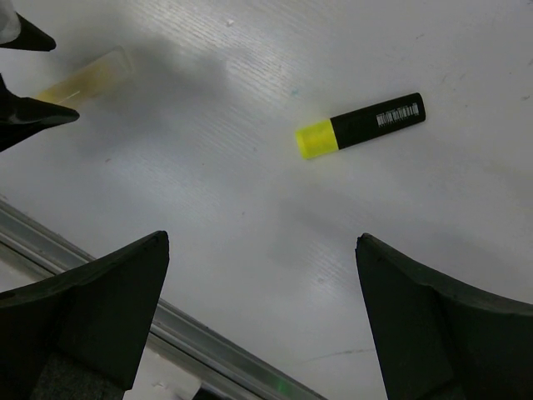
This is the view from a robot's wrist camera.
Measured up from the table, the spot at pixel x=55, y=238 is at 0.000 metres.
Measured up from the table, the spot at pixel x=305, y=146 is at 0.016 metres.
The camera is 0.292 metres above the table.
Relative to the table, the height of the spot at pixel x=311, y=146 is 0.016 metres.
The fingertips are 0.156 metres off the table.
